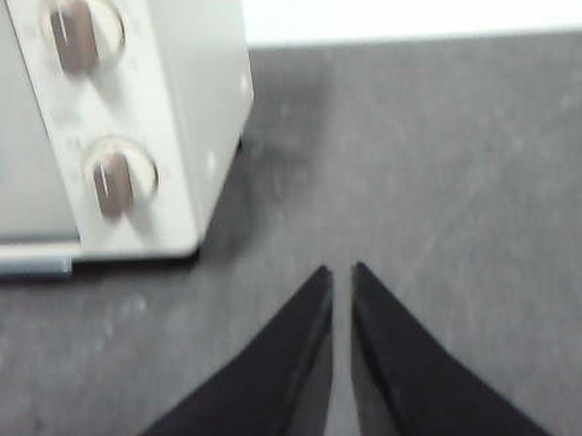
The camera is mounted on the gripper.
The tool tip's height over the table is 14.6 centimeters.
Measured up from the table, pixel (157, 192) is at 6.7 centimeters.
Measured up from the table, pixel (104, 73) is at 13.4 centimeters.
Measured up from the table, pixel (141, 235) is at 4.1 centimeters.
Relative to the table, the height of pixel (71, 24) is 16.2 centimeters.
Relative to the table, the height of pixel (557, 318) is 0.0 centimeters.
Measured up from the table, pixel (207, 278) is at 0.0 centimeters.
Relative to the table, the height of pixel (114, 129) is 10.4 centimeters.
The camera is 22.9 centimeters above the table.
